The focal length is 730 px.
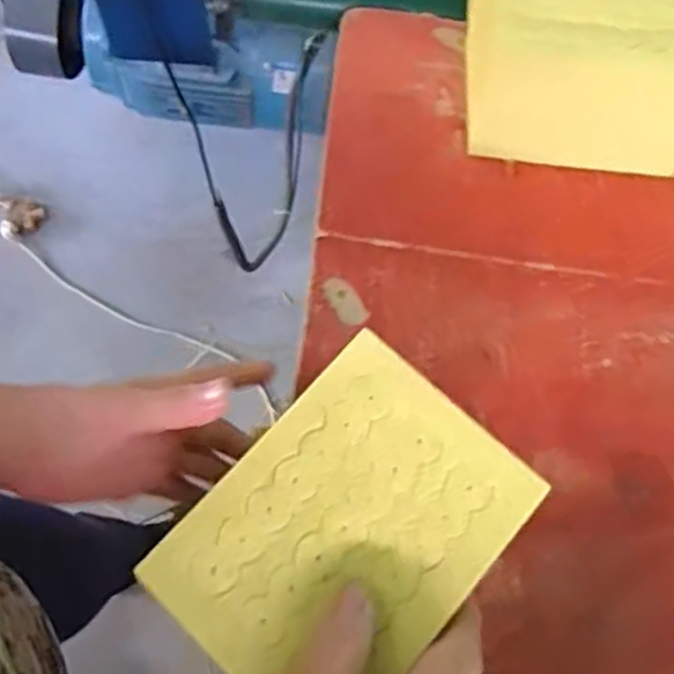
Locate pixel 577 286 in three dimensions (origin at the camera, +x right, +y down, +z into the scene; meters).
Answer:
(0.169, -0.039, 0.530)

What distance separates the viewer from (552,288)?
52.8cm

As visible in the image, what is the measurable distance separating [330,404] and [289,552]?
71mm

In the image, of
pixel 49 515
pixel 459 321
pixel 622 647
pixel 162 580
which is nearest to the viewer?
pixel 162 580

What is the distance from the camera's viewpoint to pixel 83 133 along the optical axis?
1.44 meters

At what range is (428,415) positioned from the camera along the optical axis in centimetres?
36.4

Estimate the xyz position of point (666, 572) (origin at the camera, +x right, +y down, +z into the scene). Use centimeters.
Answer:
(19.5, 13.8, 46.3)

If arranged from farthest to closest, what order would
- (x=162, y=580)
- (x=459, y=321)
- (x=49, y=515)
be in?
1. (x=49, y=515)
2. (x=459, y=321)
3. (x=162, y=580)

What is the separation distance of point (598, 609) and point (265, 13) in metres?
0.52

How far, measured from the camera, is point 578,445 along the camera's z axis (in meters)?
0.49

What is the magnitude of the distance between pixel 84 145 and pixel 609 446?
126.7 cm

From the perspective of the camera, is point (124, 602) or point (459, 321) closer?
point (459, 321)

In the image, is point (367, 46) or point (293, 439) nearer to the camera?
point (293, 439)

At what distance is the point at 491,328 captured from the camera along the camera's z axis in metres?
0.51

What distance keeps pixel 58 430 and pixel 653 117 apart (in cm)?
43.9

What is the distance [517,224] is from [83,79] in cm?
112.9

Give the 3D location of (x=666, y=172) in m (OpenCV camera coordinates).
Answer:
(0.248, -0.127, 0.562)

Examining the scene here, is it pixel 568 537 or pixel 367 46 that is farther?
pixel 367 46

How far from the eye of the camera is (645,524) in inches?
18.69

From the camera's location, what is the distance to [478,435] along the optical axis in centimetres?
36.3

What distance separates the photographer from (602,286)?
1.747 feet

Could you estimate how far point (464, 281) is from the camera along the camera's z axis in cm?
52.1

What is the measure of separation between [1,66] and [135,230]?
45.3cm
